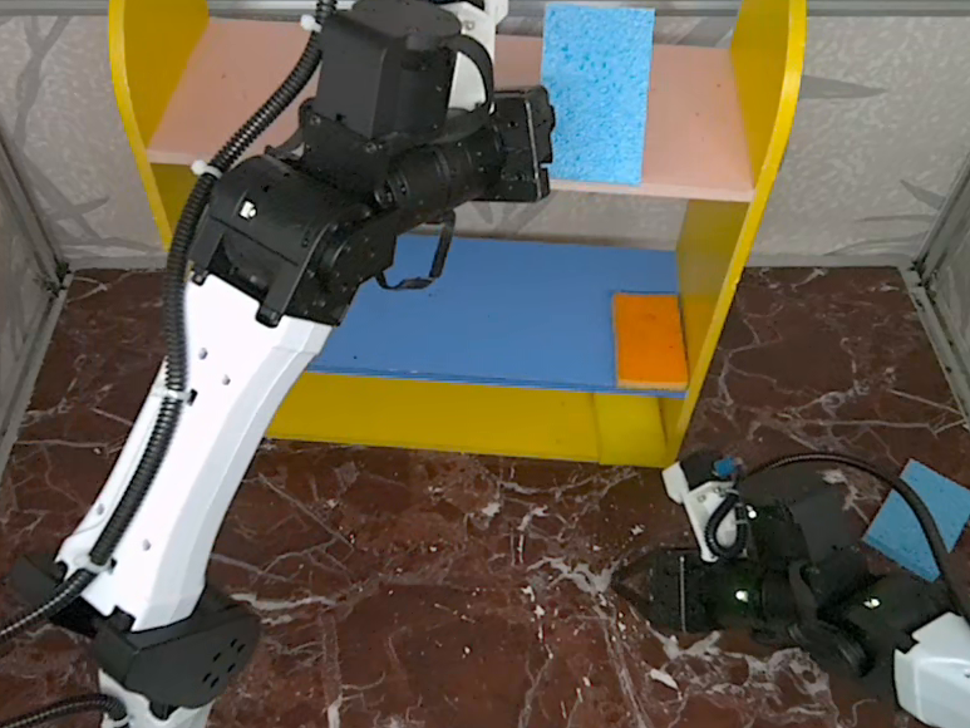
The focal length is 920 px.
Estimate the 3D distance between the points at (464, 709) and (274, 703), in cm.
18.0
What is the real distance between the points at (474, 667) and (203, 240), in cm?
58.8
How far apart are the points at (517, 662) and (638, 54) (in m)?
0.576
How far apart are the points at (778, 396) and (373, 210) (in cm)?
78.3
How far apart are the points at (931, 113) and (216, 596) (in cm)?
101.0
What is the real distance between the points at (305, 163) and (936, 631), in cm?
48.4
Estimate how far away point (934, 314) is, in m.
1.238
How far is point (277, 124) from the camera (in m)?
0.488
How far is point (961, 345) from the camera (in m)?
1.211
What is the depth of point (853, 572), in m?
0.666
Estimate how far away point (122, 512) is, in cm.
46.4
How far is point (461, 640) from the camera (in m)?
0.911
